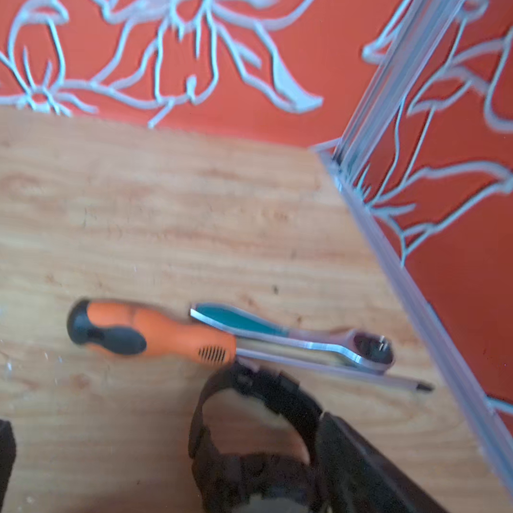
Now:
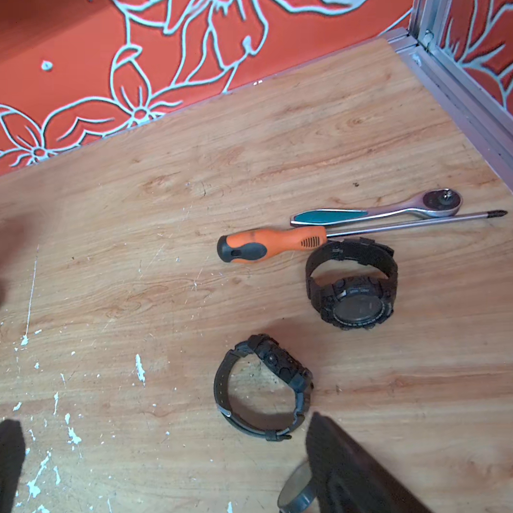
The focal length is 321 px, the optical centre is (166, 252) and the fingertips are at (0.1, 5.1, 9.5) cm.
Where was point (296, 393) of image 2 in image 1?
out of view
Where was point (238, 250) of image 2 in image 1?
[102, 331]
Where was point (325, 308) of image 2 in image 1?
[220, 503]
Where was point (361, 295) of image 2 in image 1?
[285, 498]
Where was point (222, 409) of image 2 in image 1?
out of view
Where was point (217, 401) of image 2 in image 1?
out of view
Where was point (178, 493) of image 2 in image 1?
out of view
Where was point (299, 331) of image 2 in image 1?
out of view
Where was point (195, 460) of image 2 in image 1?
out of view
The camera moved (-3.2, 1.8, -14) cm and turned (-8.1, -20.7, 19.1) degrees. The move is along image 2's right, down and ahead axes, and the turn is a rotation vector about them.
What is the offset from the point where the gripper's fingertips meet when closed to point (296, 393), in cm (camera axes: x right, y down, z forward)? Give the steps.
Match in image 1: out of view, so can't triangulate
Depth ~ 24.5 cm
Right of the camera ~ 9.9 cm
Down from the camera ~ 10.0 cm
From the fingertips = (right, down, depth) - fingertips = (9.9, 10.0, 24.5) - (0.1, 5.1, 9.5) = (9.8, 4.9, 15.0) cm
Would closing now pinch that exact spot? no
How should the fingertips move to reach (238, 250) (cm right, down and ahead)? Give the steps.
Match in image 1: (102, 331)
Lens distortion: small, but non-square pixels can throw off triangulation
Depth ~ 34.1 cm
Right of the camera = (x - centre x) * depth / focal length = (238 - 166) * 34.1 / 321 = 7.6 cm
Down from the camera = (y - centre y) * depth / focal length = (250 - 252) * 34.1 / 321 = -0.2 cm
From the fingertips = (right, down, depth) - fingertips = (7.6, -0.2, 34.1) - (0.1, 5.1, 9.5) = (7.5, -5.3, 24.6) cm
Would closing now pinch that exact spot? no
